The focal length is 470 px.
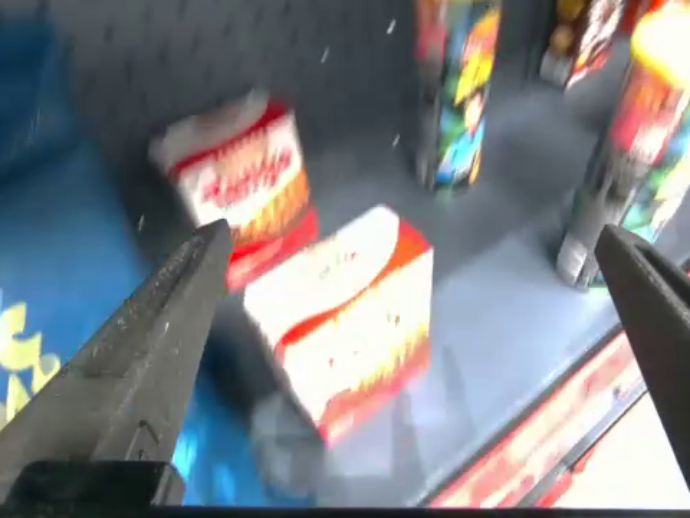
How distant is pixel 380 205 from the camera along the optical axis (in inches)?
18.89

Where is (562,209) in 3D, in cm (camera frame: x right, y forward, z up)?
(21.6, 46.6, 4.9)

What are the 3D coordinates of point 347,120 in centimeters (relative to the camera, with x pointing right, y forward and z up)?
(0.3, 46.3, 13.2)

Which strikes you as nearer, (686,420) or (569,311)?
(686,420)

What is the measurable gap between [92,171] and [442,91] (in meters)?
0.262

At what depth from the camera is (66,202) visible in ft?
0.759

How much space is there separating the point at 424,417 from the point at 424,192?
234 mm

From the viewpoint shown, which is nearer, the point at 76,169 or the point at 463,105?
the point at 76,169

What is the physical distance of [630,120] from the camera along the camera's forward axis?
0.282m

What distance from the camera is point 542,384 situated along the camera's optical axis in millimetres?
355

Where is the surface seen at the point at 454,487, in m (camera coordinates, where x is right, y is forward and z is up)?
(0.074, 0.316, -0.152)

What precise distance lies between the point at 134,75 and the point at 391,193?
25.2cm

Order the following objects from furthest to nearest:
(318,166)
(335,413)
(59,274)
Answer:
(318,166) → (335,413) → (59,274)

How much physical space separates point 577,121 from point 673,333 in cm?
53.4

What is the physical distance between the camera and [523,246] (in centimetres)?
43.9

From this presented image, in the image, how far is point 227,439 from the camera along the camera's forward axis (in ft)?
0.931

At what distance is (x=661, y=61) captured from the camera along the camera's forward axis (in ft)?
0.818

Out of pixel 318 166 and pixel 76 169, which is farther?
pixel 318 166

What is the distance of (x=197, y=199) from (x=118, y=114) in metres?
0.075

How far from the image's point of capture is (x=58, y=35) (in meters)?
0.291

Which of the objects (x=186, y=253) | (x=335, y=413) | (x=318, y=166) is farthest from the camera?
(x=318, y=166)

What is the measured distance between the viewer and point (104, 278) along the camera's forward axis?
0.239 m

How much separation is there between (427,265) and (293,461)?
170mm
